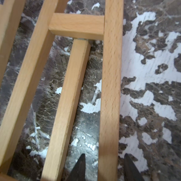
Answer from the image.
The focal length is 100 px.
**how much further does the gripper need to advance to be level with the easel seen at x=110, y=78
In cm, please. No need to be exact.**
3

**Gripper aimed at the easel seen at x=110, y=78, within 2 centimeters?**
No

